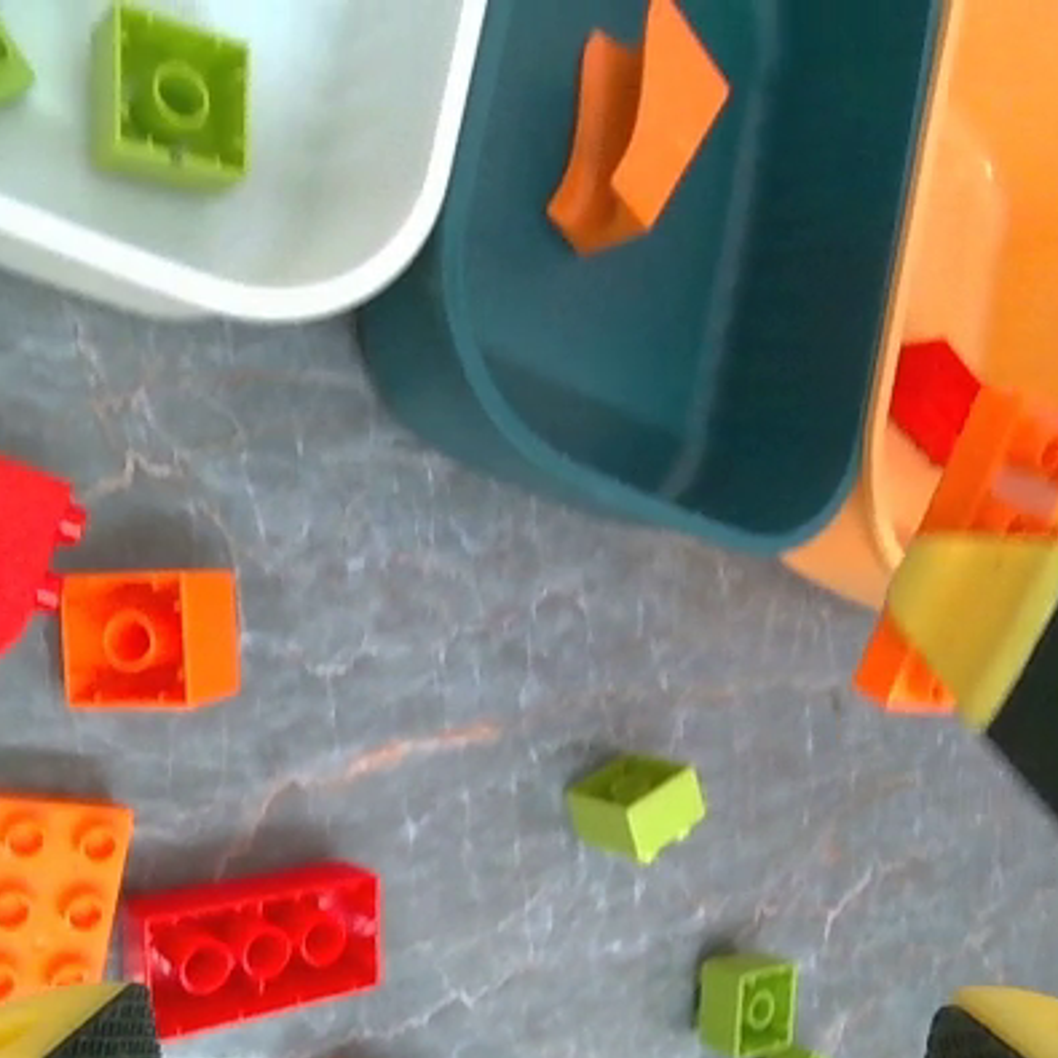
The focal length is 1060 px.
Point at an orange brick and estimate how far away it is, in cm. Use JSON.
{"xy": [145, 636], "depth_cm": 24.8}
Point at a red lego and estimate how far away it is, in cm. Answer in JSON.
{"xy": [1, 520], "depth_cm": 21.7}
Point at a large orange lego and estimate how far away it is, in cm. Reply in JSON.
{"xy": [44, 871], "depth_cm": 23.7}
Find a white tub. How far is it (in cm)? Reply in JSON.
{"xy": [360, 79], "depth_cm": 26.8}
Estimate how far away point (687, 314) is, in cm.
37.1
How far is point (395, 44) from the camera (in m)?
0.26
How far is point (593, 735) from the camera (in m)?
0.36
